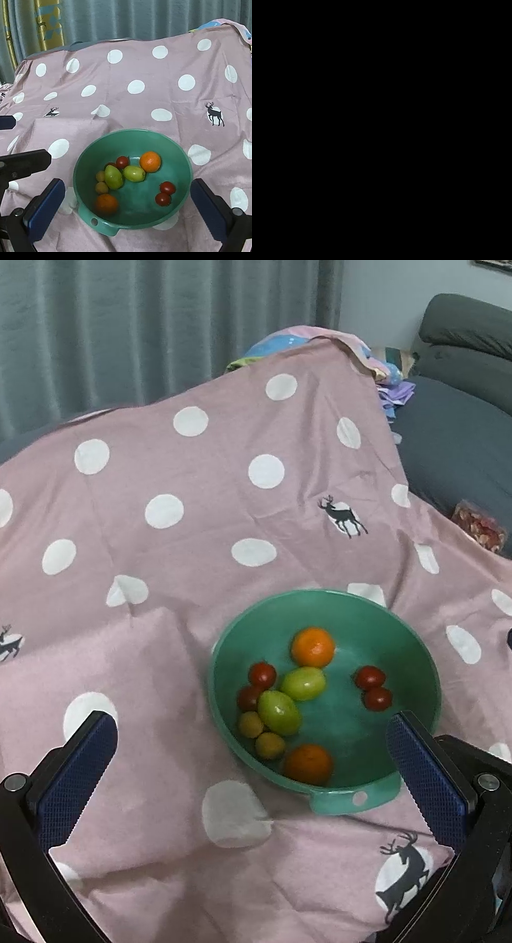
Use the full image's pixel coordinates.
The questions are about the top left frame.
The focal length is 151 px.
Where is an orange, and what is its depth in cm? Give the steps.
Pixel: (150, 161)
Edge pixels: (142, 154), (158, 169)
Size in the image = sqrt((158 - 142)^2 + (169 - 154)^2) = 22 px
Real size ≈ 4.6 cm
Depth = focal length * real size / size in the image = 151 * 4.6 / 22 = 31.6 cm
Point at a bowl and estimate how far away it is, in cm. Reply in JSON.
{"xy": [89, 155], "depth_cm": 29.2}
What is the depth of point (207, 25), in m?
0.513
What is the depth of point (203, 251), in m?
0.188
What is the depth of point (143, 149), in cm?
33.8
